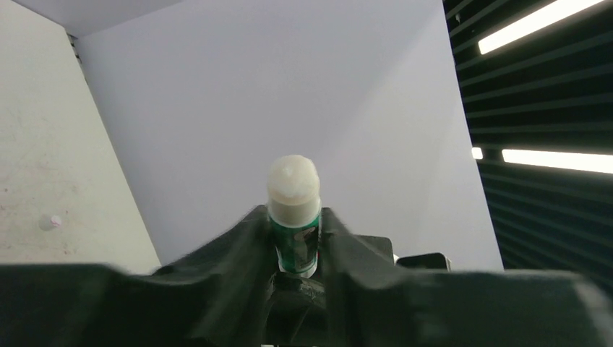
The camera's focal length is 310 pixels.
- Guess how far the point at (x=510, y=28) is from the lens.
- 2218 mm
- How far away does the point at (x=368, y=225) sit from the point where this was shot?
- 911 mm
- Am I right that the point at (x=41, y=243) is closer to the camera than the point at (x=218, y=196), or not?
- Yes
